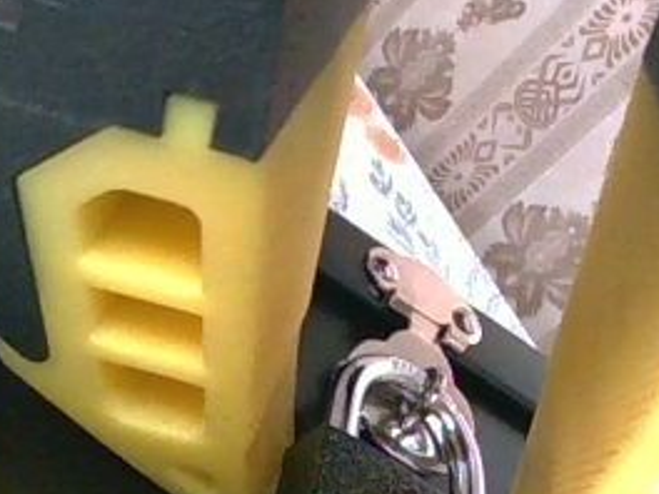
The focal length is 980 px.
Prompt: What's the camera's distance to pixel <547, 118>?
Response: about 55.7 cm

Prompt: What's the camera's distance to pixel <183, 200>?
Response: about 7.2 cm

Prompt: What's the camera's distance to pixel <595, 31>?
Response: about 53.5 cm

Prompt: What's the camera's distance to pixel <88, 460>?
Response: about 10.2 cm

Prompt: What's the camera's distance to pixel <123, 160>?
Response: about 7.1 cm

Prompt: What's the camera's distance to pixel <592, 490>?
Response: about 8.9 cm

